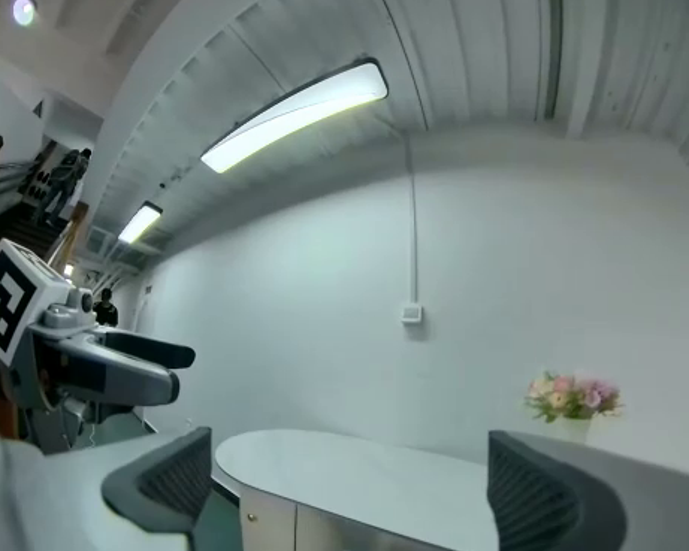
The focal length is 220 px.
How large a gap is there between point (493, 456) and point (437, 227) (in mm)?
1167

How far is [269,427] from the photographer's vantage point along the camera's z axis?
108.1cm

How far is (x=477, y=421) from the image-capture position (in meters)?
0.689

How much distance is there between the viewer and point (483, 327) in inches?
32.67

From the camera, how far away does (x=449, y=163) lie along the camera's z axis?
4.019 ft

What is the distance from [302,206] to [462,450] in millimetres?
1717

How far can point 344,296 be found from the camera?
118.7 centimetres

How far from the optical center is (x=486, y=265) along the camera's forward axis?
924 mm

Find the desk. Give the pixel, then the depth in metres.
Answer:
(359, 480), 0.483 metres

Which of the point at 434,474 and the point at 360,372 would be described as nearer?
the point at 434,474

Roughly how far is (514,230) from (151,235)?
4160mm

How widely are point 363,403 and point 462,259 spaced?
81.6cm

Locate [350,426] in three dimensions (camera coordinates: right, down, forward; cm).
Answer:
(2.7, 70.0, 90.1)

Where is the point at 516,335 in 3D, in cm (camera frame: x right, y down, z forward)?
(69.9, 21.6, 75.7)

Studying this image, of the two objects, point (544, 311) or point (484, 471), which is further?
point (544, 311)

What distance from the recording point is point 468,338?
0.840 m

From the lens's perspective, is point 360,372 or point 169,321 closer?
point 360,372

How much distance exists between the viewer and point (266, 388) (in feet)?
3.900
